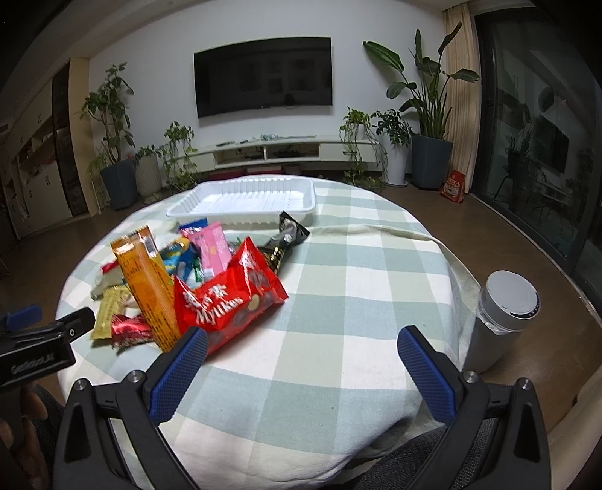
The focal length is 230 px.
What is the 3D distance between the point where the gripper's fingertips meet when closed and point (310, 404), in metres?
0.06

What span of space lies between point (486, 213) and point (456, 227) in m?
0.70

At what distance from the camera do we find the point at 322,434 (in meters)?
0.12

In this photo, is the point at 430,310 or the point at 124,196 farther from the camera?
the point at 124,196

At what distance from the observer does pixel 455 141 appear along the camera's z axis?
1.65 metres

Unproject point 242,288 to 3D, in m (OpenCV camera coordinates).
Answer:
(-0.047, 0.023, 0.179)

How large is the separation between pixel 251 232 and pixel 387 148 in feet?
5.94

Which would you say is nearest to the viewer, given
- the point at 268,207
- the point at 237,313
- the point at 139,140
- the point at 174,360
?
the point at 174,360

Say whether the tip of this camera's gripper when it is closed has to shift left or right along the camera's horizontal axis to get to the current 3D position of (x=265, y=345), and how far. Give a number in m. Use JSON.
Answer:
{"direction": "left", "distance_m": 0.031}

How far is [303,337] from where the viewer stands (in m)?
0.18

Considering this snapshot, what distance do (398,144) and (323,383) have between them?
1.98 m

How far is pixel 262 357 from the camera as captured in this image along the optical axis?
168 millimetres

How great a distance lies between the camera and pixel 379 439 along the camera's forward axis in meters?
0.12

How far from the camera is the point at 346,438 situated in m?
0.11

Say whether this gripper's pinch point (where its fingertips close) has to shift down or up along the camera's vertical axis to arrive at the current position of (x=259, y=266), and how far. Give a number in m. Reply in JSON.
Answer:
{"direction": "up", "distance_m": 0.031}

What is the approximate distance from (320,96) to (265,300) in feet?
6.75

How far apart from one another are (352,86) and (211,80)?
1260 millimetres

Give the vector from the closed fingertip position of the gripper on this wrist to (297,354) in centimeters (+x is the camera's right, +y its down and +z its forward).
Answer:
(-0.4, 3.7, 4.1)

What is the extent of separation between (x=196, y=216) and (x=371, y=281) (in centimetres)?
27.4

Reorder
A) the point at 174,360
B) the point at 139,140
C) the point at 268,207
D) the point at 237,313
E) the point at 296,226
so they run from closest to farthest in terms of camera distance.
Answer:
the point at 174,360, the point at 237,313, the point at 296,226, the point at 268,207, the point at 139,140

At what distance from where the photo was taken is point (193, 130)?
1735 mm

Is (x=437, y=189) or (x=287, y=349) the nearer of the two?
(x=287, y=349)

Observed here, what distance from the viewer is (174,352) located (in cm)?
7.9

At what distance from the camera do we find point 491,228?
1348mm

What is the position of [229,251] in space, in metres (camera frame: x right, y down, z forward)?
(-0.078, -0.010, 0.242)

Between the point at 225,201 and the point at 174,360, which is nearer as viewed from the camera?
the point at 174,360

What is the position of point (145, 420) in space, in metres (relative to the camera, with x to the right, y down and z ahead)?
(-0.045, 0.046, 0.043)
